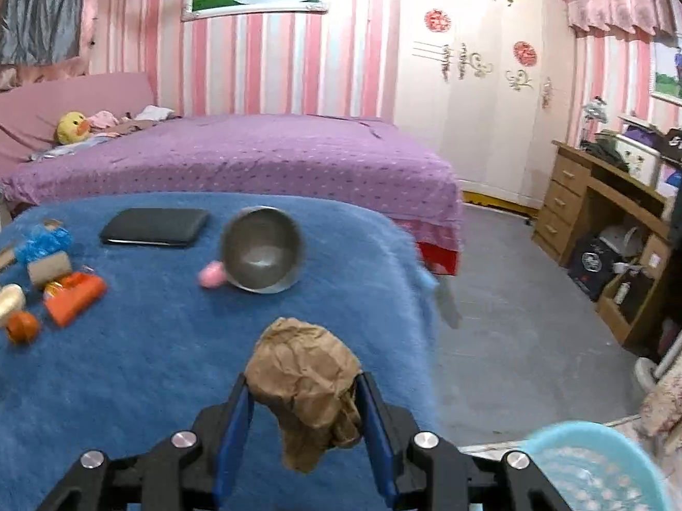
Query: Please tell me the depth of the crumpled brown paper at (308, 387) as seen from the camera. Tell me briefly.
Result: Maybe 0.100 meters.
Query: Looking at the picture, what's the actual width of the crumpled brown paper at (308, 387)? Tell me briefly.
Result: Just about 0.035 meters.
